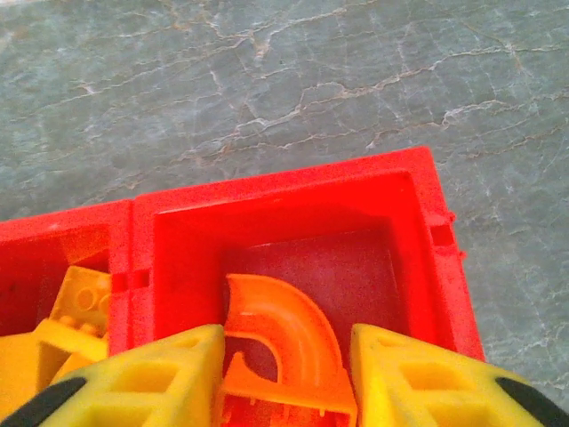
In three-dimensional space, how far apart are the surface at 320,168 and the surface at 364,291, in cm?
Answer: 8.8
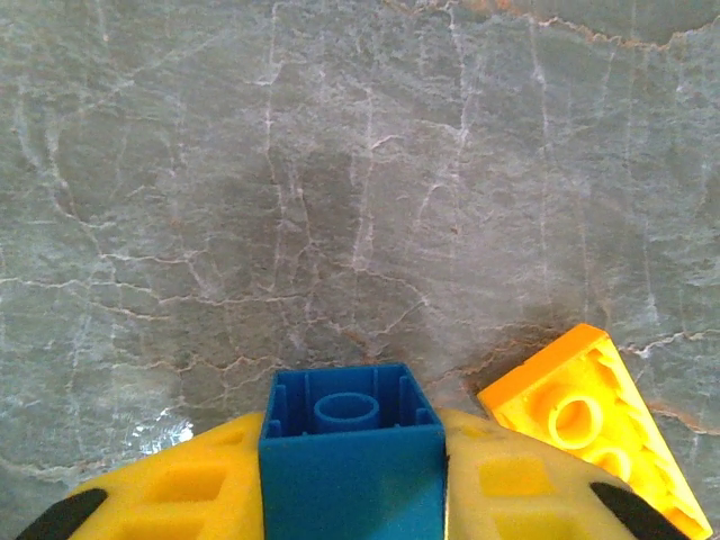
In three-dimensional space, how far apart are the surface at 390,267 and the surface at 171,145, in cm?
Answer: 5.5
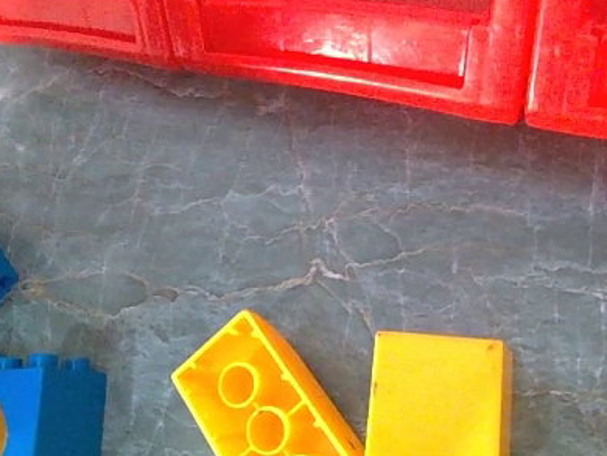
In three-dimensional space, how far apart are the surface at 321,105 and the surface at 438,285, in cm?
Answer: 8.0
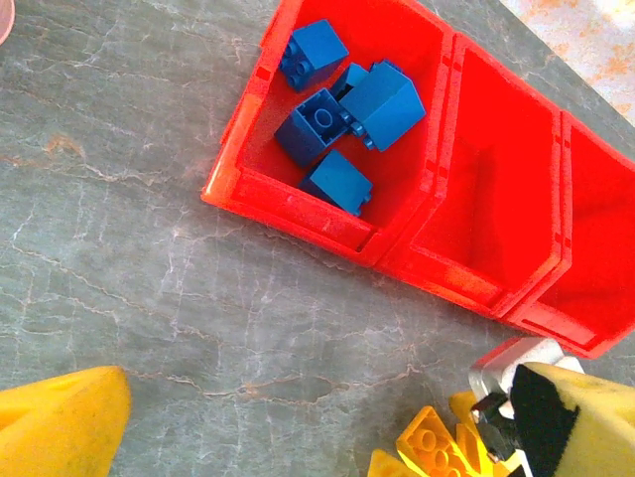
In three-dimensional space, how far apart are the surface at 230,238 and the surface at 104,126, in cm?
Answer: 10.2
